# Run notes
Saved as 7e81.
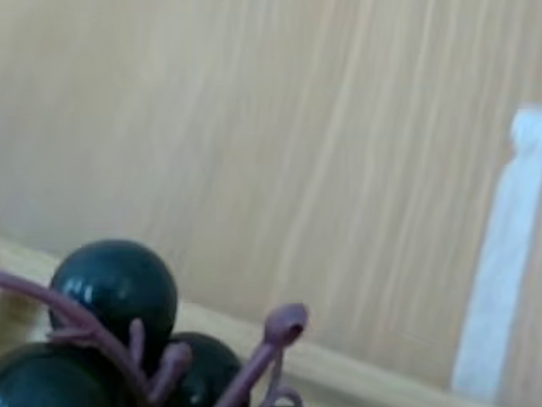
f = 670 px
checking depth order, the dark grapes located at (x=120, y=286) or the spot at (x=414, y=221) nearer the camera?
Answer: Looks like the dark grapes located at (x=120, y=286).
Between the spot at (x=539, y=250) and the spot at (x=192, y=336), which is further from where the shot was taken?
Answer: It would be the spot at (x=539, y=250).
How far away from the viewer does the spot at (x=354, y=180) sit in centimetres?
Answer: The depth is 19.9 centimetres.
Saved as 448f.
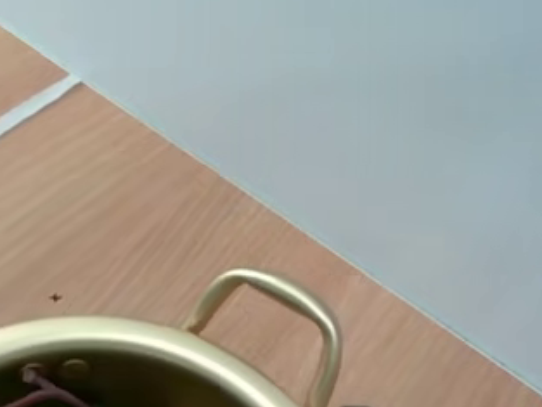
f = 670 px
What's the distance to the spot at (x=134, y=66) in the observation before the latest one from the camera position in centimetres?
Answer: Looks like 21.1 centimetres.
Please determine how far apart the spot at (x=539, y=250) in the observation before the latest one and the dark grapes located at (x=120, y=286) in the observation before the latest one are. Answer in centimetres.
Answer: Close to 13.1 centimetres.
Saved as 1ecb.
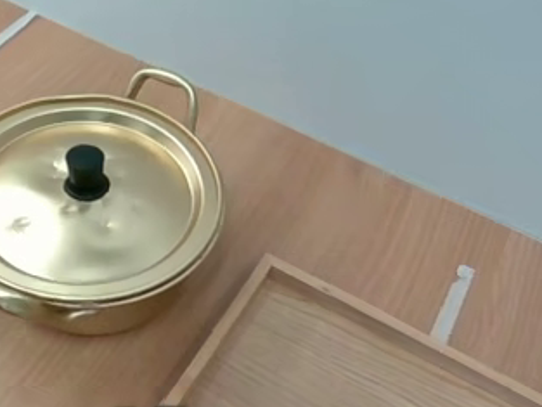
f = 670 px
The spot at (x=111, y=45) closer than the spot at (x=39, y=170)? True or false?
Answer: false
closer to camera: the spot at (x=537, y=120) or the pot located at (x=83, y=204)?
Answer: The pot located at (x=83, y=204), by the look of it.
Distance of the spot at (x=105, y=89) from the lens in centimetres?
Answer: I'd say 58.3 centimetres.
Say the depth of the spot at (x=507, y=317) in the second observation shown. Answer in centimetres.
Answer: Roughly 30.4 centimetres.
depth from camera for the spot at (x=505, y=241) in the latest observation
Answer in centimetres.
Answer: It's roughly 53.6 centimetres from the lens.
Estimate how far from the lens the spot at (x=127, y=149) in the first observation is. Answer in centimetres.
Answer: Somewhere near 20.1 centimetres.
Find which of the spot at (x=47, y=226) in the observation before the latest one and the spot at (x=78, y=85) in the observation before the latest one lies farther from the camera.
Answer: The spot at (x=78, y=85) in the observation before the latest one is the farther one.
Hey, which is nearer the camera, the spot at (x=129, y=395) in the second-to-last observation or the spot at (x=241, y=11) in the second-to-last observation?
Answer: The spot at (x=129, y=395) in the second-to-last observation, by the look of it.
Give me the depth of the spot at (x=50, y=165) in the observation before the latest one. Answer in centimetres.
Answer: Roughly 35.5 centimetres from the viewpoint.
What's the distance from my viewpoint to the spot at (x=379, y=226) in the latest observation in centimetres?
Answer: I'd say 52.8 centimetres.
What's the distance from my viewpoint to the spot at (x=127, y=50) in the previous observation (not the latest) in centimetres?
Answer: Maybe 36.4 centimetres.
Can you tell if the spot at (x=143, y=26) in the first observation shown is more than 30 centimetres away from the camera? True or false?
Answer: false
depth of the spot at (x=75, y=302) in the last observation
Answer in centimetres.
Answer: Close to 35.5 centimetres.
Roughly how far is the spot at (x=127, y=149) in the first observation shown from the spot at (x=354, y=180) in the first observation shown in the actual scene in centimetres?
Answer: Approximately 6.8 centimetres.
